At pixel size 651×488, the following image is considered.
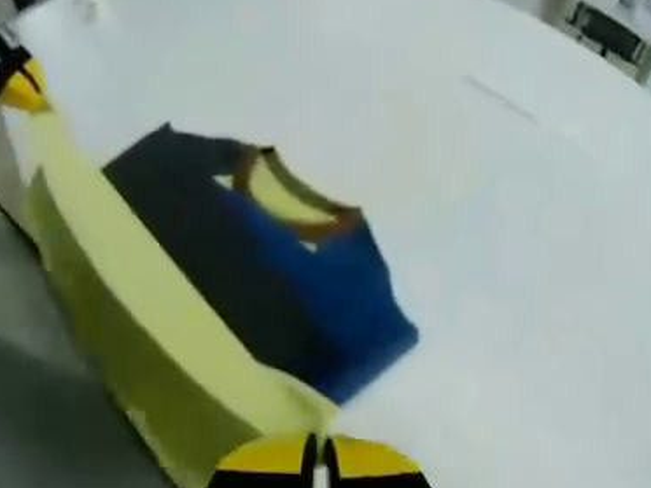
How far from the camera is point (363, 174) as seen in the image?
0.363 m

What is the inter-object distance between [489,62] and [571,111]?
0.165 m

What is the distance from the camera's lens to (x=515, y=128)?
43.4 centimetres

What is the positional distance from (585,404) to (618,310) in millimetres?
116

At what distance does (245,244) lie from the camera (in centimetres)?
30.8

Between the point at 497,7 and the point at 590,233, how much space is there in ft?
2.588

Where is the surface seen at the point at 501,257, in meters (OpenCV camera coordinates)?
(0.161, 0.011, 0.313)

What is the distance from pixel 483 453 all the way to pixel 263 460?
0.205 m

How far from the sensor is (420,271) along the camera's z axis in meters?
0.301

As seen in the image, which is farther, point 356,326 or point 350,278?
point 350,278

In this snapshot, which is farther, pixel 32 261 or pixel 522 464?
pixel 32 261

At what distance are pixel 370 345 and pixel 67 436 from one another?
0.817 feet

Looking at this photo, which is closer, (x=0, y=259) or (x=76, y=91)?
(x=0, y=259)

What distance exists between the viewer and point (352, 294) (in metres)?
0.283

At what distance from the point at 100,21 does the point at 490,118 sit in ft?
2.988

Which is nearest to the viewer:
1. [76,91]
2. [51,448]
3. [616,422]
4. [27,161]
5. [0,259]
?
[51,448]

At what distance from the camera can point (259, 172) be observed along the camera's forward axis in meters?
0.357

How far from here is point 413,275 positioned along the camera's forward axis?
0.299 m

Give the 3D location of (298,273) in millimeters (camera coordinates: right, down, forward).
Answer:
(-21, 23, 292)

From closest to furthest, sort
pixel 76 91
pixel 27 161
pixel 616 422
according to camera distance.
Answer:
pixel 616 422
pixel 27 161
pixel 76 91

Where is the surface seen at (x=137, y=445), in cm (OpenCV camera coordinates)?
(-13.5, 14.2, 21.2)

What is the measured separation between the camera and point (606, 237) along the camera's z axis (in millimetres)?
339

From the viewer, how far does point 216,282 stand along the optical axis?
0.936ft
